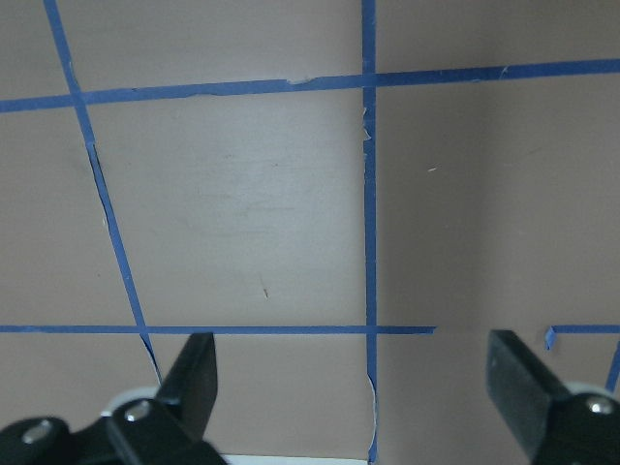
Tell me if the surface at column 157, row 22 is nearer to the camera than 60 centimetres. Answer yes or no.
yes
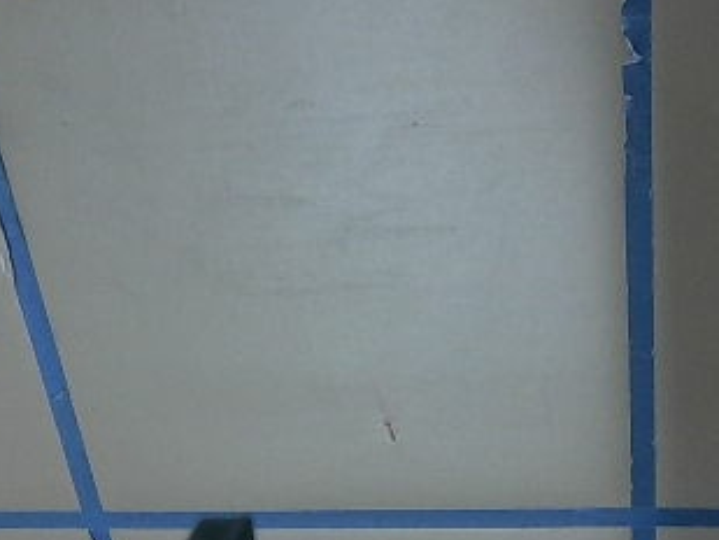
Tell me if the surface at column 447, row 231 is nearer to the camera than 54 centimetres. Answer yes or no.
yes
